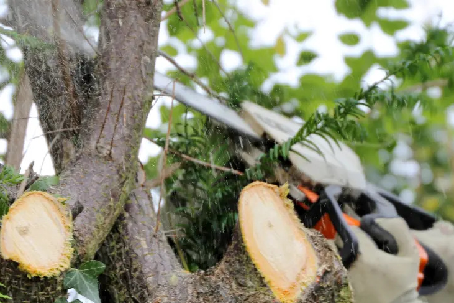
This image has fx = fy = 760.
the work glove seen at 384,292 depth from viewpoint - 32.6 inches
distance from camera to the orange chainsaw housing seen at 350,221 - 33.8 inches
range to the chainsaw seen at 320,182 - 33.2 inches
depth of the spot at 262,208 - 26.9 inches
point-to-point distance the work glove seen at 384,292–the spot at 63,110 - 15.5 inches
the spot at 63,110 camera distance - 30.2 inches
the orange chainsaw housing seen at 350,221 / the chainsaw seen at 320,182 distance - 2.3 inches
